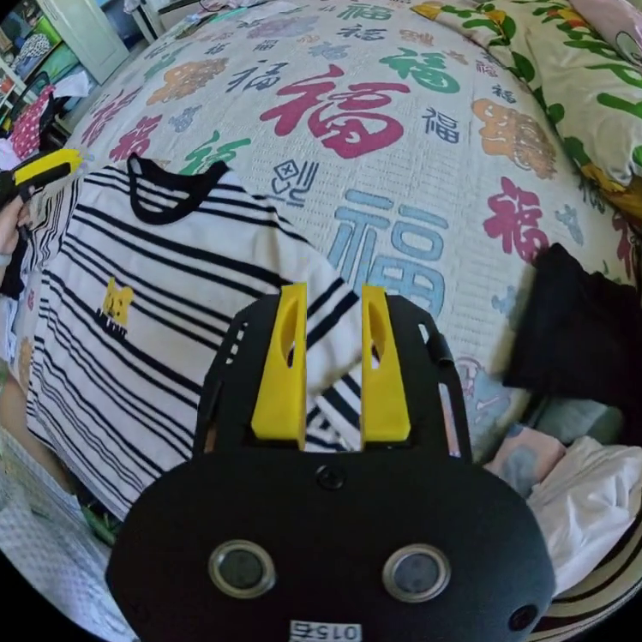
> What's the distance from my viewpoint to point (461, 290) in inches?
about 9.3 in
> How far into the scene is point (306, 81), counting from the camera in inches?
about 10.5 in
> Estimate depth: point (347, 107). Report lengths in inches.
about 10.1 in
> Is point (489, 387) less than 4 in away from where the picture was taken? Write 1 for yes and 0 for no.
0
